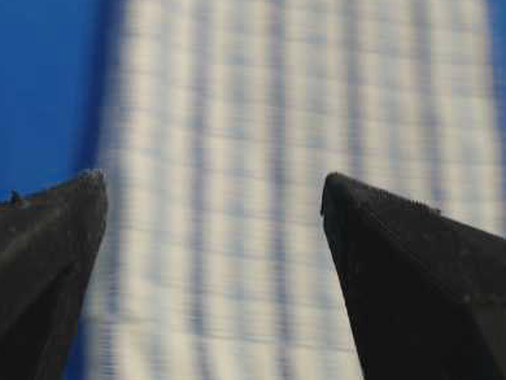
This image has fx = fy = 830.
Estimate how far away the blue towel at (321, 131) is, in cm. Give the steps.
Physical size ≈ 14.2 cm
Endpoints: (105, 113), (501, 146)
Size in pixels = √((501 - 105)² + (146 - 113)²) = 397 px
Depth = focal length · physical size / size in pixels = 830 · 14.2 / 397 = 29.7 cm
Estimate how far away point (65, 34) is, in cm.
27.9
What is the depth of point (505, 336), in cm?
8.8
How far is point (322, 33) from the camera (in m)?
0.292
